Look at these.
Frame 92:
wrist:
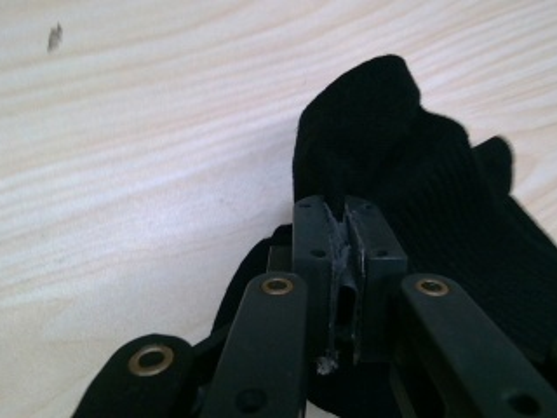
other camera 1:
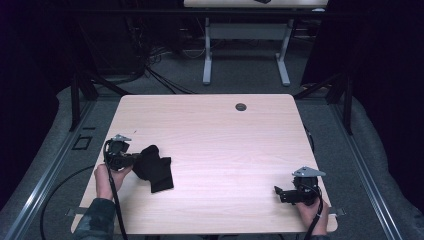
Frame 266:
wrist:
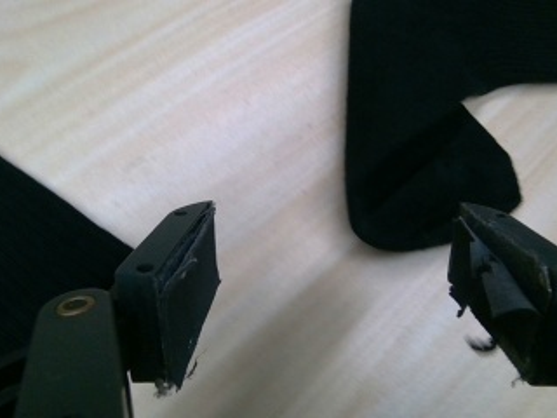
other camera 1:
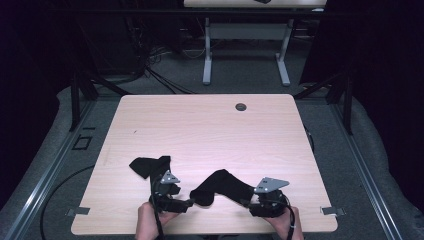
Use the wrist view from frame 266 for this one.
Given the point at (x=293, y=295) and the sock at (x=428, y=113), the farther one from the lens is the sock at (x=428, y=113).
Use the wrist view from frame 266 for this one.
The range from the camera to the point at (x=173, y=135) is 5.7 inches.
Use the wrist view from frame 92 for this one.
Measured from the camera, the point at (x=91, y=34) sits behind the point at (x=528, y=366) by 5.2 inches.
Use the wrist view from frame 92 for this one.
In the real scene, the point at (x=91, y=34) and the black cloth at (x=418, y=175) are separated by 6.5 inches, point to point.
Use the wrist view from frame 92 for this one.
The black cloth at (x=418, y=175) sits 5.7 inches from the camera.
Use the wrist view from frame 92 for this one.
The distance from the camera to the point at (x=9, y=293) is 5.7 inches.
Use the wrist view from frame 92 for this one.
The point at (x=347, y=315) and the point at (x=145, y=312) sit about 3.5 inches from each other.
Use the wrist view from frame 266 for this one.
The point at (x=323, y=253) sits 5.3 inches from the camera.
